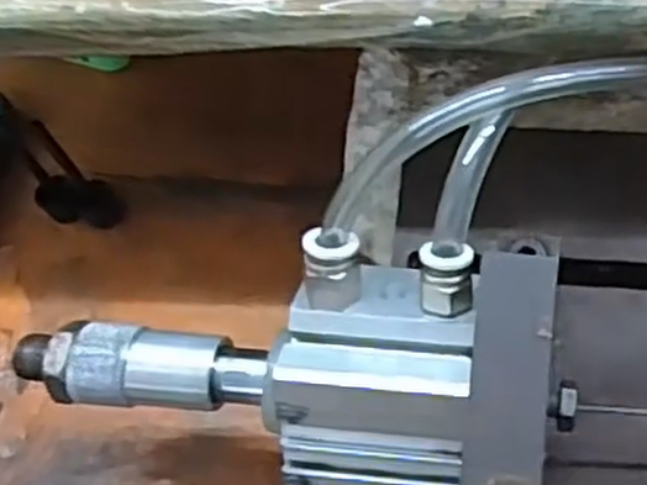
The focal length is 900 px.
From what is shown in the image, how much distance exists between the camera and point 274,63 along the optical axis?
408 mm

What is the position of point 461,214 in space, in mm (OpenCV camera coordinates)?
(37, -7, 237)

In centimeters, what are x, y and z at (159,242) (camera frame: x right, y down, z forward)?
(-6.2, -0.1, 37.7)

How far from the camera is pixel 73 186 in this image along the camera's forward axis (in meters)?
0.38

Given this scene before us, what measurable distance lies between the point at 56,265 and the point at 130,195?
4.0 centimetres

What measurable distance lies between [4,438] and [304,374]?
0.518 ft

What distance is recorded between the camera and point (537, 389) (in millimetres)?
217

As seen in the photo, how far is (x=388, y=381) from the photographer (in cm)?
23.2

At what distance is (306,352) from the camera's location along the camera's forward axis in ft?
0.80

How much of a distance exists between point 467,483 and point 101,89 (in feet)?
0.90

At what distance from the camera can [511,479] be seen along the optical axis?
21.5cm

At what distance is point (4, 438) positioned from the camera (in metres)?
0.35

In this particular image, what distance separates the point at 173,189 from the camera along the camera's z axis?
1.258 ft

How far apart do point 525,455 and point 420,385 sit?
0.03m

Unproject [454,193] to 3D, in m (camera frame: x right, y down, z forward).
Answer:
(0.035, -0.013, 0.237)

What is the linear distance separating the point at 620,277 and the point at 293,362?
0.11m

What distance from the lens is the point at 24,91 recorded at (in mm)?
430

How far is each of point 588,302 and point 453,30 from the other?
4.09 inches
